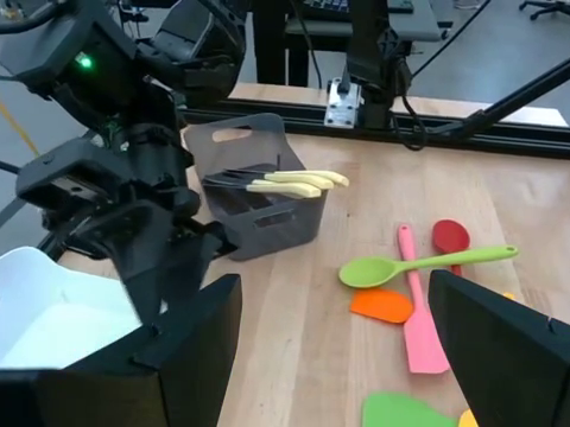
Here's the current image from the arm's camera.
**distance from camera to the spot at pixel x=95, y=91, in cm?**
27.6 cm

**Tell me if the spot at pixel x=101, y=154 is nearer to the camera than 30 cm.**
yep

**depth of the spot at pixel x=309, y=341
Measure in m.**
0.372 m

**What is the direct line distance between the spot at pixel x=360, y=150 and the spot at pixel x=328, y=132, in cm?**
6.4 cm

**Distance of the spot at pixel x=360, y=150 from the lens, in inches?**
24.4 in

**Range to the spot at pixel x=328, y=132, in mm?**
643 mm

